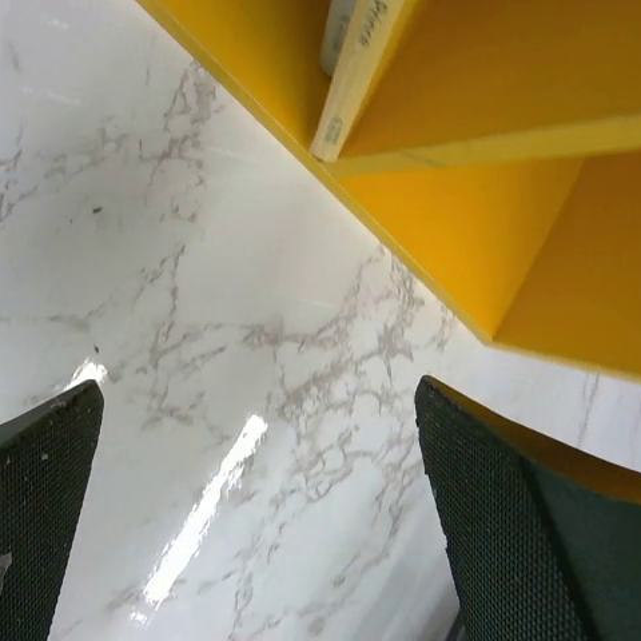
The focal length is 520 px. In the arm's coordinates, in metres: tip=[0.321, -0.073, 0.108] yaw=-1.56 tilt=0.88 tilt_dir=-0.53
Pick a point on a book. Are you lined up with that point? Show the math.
Book: pixel (379, 26)
Going straight down, the gripper lands at: (142, 334)
Gap right in the image ≈ 0.042 m
Gap up in the image ≈ 0.104 m
Image right, in the arm's axes = (cos(yaw), sin(yaw)) = (cos(-1.56), sin(-1.56)) = (0.011, -1.000)
Image up, in the arm's axes = (-sin(yaw), cos(yaw)) = (1.000, 0.011)
Move = gap right × image right + gap up × image up = 0.042 × (0.011, -1.000) + 0.104 × (1.000, 0.011) = (0.104, -0.041) m
Goal = tip + move = (0.321, -0.073) + (0.104, -0.041) = (0.425, -0.114) m
Length of the move = √(0.104² + (-0.041)²) = 0.112 m
Lined up (within 0.02 m)? 0.112 ≥ 0.02, so no
